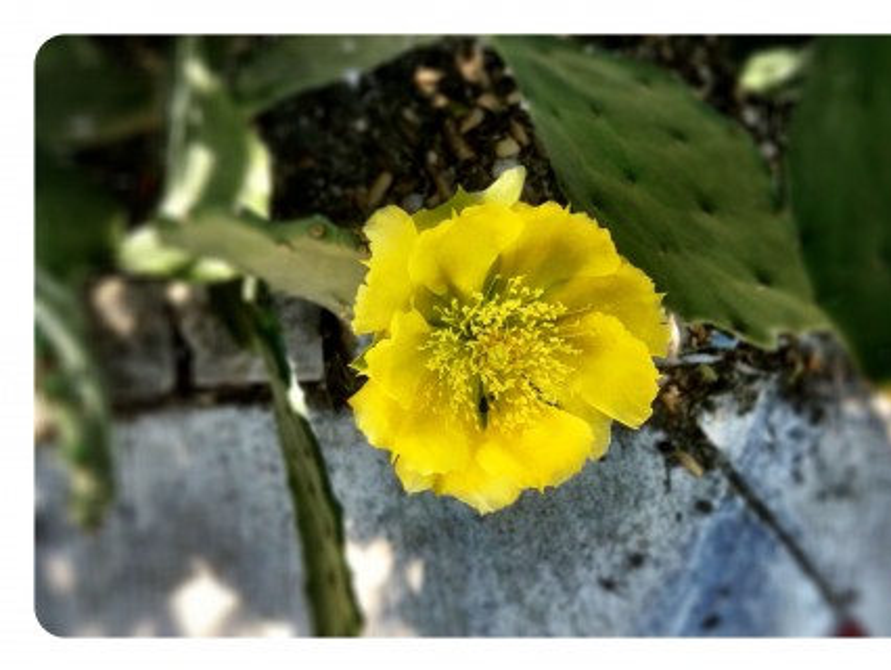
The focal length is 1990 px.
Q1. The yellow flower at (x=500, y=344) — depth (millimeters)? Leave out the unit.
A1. 472

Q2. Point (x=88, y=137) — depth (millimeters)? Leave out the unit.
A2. 554

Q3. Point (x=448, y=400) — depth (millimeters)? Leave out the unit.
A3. 474

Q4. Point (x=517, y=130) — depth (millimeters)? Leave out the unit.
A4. 507

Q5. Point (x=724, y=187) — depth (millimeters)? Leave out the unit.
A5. 490

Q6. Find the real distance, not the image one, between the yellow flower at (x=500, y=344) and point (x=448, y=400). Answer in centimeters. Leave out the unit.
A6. 1.8

